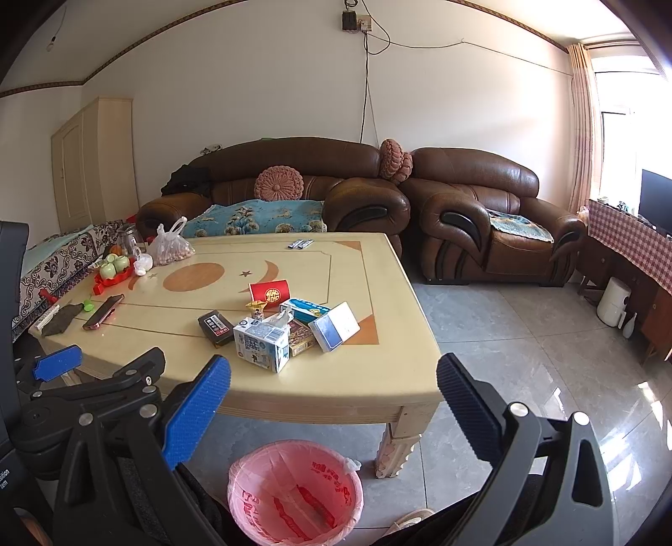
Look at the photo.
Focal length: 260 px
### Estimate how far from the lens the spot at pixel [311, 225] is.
Roughly 1383 millimetres.

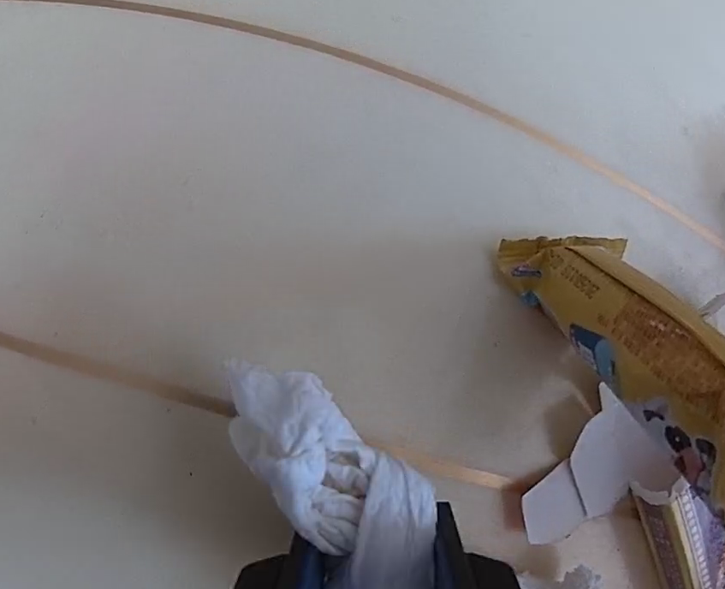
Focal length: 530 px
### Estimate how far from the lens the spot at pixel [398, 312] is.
Roughly 124 millimetres.

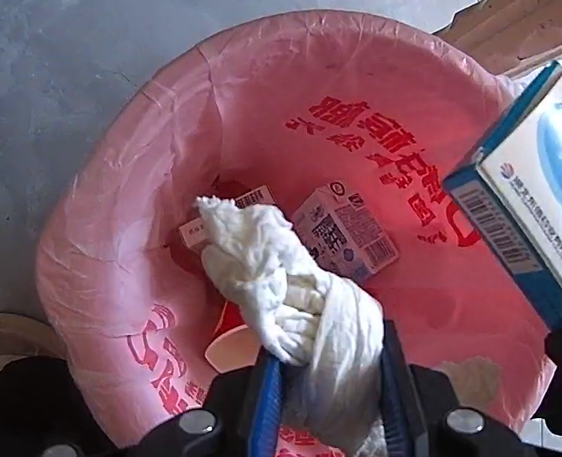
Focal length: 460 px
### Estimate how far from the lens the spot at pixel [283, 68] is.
Roughly 216 millimetres.

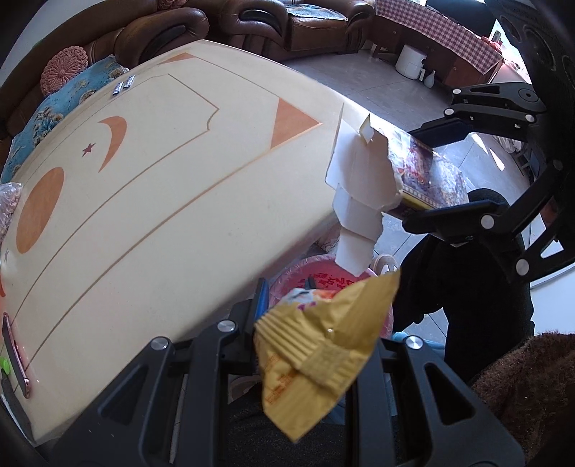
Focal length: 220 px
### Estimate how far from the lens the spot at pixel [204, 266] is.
Roughly 211 millimetres.

